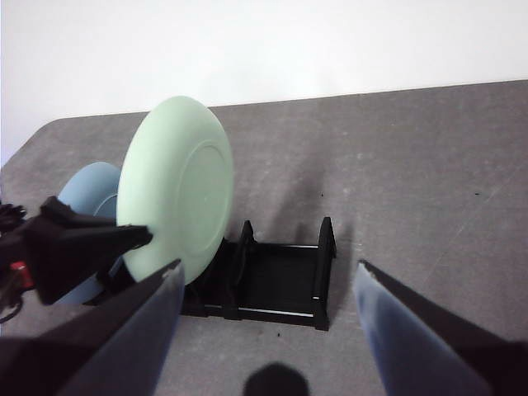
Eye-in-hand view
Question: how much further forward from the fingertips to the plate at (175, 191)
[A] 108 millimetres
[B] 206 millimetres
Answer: [B] 206 millimetres

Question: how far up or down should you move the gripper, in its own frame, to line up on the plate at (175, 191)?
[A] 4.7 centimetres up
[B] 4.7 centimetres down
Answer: [B] 4.7 centimetres down

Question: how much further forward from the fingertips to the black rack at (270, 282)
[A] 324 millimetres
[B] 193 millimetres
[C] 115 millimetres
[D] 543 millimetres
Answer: [A] 324 millimetres

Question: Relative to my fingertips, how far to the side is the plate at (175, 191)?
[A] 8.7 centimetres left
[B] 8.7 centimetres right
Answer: [A] 8.7 centimetres left

